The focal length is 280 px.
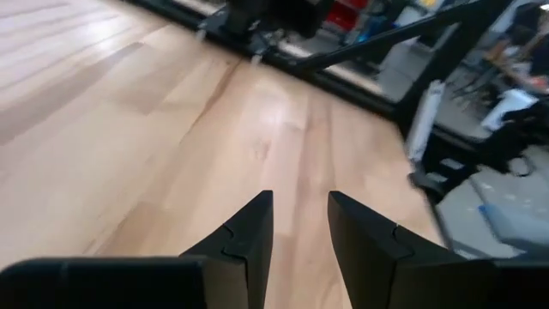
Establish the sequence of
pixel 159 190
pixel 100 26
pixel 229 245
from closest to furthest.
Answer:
pixel 229 245, pixel 159 190, pixel 100 26

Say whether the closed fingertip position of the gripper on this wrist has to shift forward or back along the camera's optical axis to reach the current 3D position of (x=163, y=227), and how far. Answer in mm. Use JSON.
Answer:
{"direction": "forward", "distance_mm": 108}

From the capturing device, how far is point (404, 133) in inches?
21.18

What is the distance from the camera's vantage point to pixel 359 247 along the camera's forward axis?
0.07 meters

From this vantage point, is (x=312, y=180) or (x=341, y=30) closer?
(x=312, y=180)

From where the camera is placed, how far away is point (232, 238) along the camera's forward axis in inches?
2.69

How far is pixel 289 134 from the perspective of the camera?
38.5 cm

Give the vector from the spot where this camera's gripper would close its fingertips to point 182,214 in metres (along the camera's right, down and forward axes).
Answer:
(-0.089, 0.029, 0.123)

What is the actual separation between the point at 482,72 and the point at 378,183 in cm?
520.3

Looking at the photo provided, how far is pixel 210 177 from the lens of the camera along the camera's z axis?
0.898ft

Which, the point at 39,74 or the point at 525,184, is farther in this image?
the point at 525,184

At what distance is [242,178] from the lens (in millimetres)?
290

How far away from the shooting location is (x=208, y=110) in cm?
35.4

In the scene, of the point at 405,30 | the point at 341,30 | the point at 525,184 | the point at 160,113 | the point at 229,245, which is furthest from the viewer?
the point at 341,30

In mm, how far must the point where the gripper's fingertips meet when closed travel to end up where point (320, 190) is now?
220

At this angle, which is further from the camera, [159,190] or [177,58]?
[177,58]

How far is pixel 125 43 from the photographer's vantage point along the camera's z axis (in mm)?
391

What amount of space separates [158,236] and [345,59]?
44.0cm

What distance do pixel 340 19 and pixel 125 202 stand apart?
4.62m

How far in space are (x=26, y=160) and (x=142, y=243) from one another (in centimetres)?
11.5

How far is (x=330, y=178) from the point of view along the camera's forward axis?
0.35 metres

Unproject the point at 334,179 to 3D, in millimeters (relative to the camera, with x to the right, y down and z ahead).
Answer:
(73, 28, 351)

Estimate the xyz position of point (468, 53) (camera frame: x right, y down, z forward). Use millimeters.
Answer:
(326, -176, 467)

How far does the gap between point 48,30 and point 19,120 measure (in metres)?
0.18

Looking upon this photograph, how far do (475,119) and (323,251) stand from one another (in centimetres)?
476.7

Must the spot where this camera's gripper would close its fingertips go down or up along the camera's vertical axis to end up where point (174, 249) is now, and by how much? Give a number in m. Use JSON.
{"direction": "down", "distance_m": 0.050}

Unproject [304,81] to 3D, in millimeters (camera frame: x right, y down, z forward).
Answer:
(55, -148, 539)
